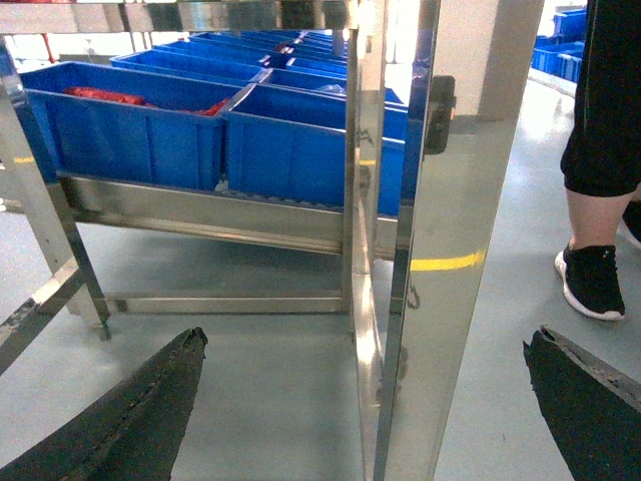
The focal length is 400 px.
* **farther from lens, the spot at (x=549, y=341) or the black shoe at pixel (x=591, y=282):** the black shoe at pixel (x=591, y=282)
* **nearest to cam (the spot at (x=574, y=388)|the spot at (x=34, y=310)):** the spot at (x=574, y=388)
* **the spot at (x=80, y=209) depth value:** 85.9 centimetres
